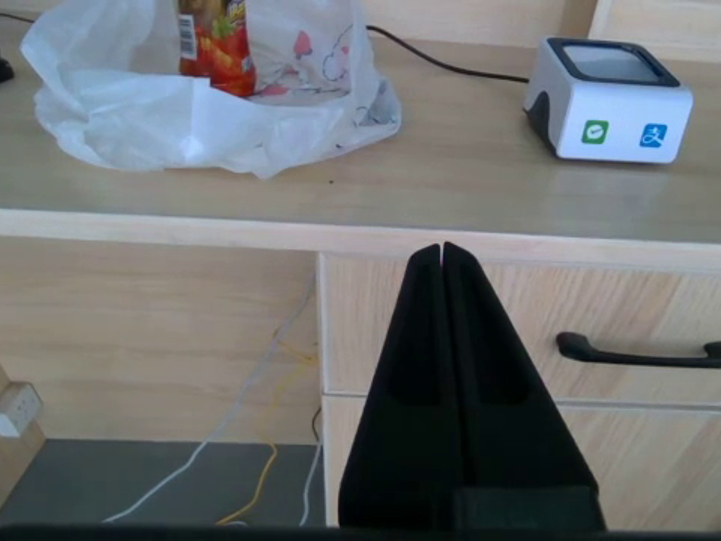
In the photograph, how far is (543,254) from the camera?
295 millimetres

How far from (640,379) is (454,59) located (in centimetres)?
37.8

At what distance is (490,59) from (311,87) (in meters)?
0.214

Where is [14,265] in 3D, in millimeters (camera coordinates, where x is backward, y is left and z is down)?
(-896, 598, -8)

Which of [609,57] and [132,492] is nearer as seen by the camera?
[609,57]

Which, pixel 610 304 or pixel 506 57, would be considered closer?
pixel 610 304

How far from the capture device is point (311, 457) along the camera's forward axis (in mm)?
1129

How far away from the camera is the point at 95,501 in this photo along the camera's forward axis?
1.088 m

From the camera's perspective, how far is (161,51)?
443 millimetres

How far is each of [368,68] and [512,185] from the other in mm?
142

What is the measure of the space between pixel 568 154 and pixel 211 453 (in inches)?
42.13

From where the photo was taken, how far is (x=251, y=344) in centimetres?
98.8

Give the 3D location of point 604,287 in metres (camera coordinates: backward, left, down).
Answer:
(-0.310, -0.160, 0.012)

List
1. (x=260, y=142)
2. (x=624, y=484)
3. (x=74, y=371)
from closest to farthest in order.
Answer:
(x=260, y=142), (x=624, y=484), (x=74, y=371)

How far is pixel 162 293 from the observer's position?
0.919m

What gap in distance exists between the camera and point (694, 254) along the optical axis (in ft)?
0.954

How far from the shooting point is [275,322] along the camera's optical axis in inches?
37.21

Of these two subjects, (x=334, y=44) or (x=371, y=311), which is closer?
(x=371, y=311)

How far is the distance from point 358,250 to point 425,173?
7.6 cm

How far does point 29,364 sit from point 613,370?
3.668 ft

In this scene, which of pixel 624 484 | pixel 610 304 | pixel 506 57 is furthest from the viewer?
pixel 506 57

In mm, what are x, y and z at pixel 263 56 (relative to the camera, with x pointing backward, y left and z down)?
(-491, 95, -208)

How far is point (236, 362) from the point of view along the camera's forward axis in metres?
1.025
